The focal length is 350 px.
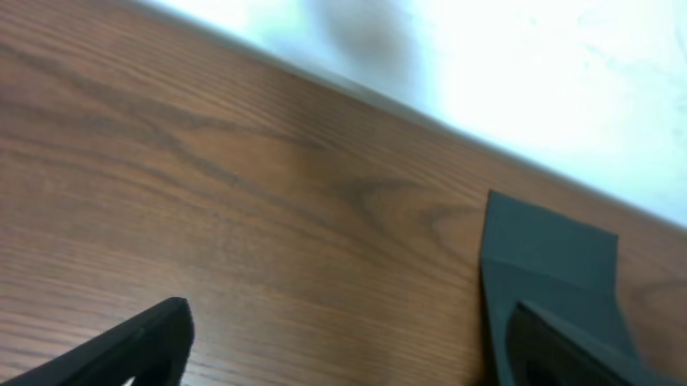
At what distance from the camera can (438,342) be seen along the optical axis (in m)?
0.356

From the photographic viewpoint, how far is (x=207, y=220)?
314 millimetres

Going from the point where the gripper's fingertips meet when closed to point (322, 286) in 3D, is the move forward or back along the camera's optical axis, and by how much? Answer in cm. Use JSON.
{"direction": "forward", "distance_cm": 23.8}

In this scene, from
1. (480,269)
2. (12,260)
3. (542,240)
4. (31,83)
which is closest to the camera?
(12,260)

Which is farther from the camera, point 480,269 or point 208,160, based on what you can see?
point 480,269

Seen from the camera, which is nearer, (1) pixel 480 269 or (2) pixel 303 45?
(2) pixel 303 45

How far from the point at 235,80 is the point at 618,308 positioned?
52.0cm

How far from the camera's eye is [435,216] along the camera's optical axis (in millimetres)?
380

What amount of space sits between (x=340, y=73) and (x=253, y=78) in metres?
0.092

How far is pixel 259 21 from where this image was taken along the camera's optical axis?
343 mm

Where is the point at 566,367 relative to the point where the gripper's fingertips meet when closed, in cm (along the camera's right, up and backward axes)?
(4.6, -0.2, 2.5)

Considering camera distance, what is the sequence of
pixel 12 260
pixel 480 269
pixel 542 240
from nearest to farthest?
pixel 12 260, pixel 480 269, pixel 542 240

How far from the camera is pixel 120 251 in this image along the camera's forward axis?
29.1 centimetres

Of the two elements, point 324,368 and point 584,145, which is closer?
point 324,368

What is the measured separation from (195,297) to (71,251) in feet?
0.344

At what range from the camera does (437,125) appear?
40.1 cm

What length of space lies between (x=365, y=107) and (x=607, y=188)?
346mm

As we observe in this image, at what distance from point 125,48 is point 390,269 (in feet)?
1.078

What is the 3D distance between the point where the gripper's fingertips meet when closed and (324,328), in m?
0.250

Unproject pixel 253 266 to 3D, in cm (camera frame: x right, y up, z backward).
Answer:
(-8.4, -6.7, -31.8)

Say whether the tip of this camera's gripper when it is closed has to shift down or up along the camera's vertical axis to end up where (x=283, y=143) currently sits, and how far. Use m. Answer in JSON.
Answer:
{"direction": "up", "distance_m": 0.084}

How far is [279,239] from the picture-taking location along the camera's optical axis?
0.329 meters

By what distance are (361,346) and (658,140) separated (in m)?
0.370

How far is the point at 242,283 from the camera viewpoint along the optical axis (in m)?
0.313

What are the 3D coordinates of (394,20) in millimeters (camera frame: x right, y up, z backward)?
(42, 149, -300)

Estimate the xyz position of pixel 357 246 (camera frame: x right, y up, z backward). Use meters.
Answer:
(0.012, -0.053, -0.349)

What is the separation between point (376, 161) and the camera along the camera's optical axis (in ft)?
1.217
